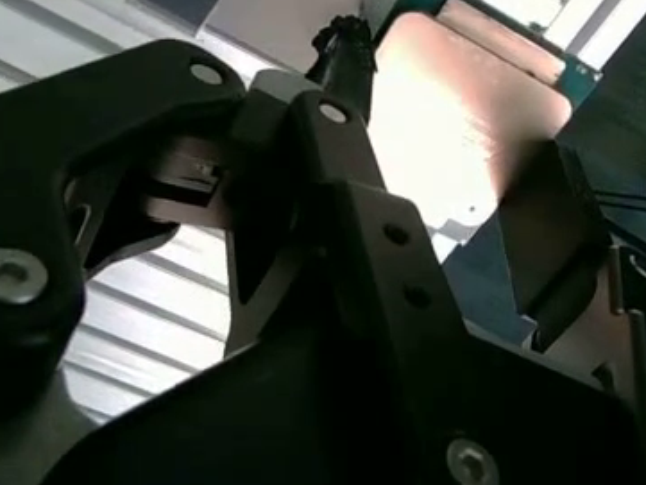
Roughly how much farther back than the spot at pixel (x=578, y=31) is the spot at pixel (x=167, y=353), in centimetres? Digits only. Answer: 17.0
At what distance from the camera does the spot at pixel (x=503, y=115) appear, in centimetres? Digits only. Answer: 14.6
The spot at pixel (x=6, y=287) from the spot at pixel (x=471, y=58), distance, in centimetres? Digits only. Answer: 9.9
